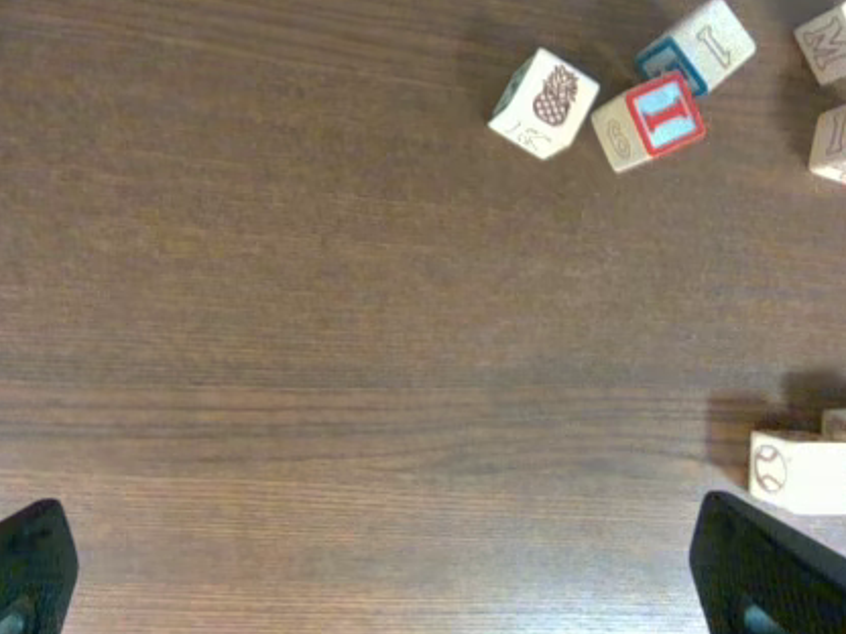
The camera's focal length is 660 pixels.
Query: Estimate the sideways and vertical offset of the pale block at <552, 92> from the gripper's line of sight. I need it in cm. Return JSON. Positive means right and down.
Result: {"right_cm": 6.8, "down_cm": -3.0}
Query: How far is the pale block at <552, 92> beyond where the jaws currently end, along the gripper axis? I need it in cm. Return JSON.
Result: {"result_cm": 21.1}
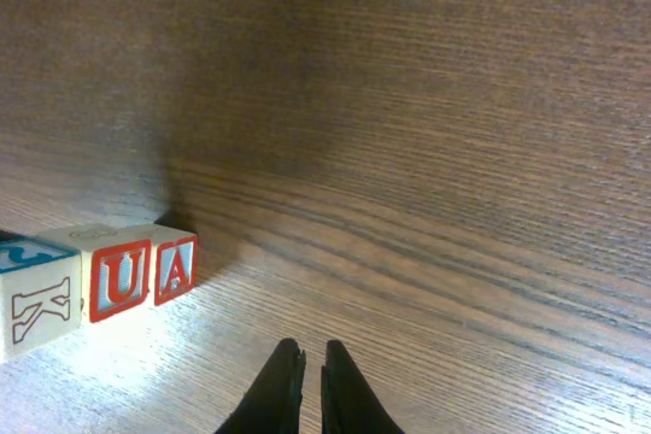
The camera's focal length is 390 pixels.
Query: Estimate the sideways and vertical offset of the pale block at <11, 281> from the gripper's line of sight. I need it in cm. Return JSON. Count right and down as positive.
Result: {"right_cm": -9.1, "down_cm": -0.3}
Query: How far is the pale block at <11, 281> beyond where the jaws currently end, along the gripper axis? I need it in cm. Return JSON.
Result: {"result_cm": 2.7}
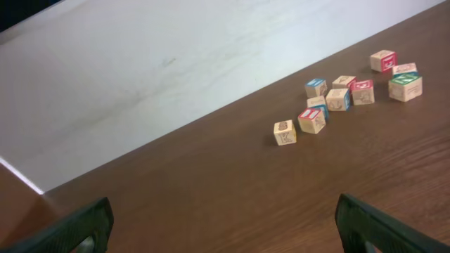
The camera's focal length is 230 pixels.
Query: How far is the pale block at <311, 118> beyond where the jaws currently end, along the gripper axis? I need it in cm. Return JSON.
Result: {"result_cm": 27.0}
